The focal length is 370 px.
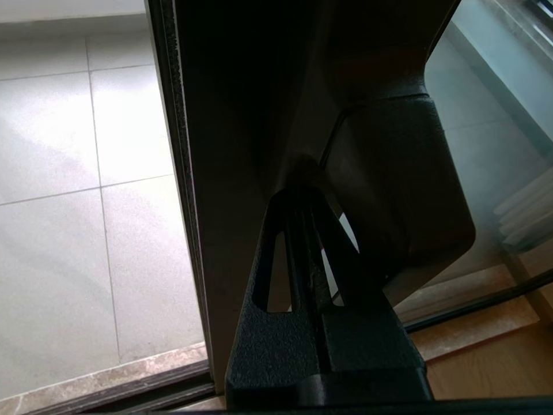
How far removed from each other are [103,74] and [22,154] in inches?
19.97

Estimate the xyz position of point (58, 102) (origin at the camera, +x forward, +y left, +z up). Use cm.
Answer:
(155.7, 93.0, 44.5)

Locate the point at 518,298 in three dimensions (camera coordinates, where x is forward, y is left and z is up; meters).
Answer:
(1.444, -0.941, -0.356)

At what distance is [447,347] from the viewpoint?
129.7 cm

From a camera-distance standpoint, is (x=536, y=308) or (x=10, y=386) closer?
(x=10, y=386)

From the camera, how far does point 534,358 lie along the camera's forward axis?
52.74 inches

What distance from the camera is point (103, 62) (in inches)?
66.91

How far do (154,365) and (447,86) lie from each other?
180.4 centimetres

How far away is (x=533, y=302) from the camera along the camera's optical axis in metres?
1.426

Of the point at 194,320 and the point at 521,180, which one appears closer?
the point at 194,320

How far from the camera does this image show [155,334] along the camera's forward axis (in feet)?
3.994

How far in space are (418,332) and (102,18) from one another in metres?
2.004

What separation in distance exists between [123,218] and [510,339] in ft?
4.911

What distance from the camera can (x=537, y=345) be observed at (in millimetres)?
1365

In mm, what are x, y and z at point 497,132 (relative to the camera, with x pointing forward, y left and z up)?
(1780, -1056, 360)

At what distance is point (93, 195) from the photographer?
4.593 feet

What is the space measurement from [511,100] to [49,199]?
206.1cm

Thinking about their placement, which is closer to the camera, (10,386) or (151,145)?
(10,386)

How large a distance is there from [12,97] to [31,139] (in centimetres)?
23.7

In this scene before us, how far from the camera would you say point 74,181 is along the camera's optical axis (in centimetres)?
141.0

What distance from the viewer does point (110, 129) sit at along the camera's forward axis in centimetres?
155.3
